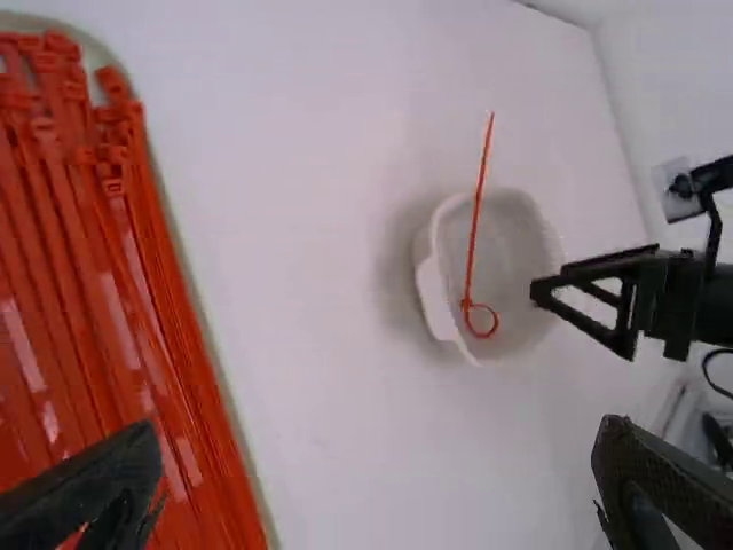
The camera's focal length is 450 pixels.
Question: Would the gripper have to move left or right to meet the white dish seen at (x=433, y=301)?
Answer: Measured against the claw, the white dish seen at (x=433, y=301) lies right.

Question: Give me the depth of the white dish seen at (x=433, y=301). Roughly is fine.
Answer: Relative to the camera, the white dish seen at (x=433, y=301) sits at a depth of 0.32m.

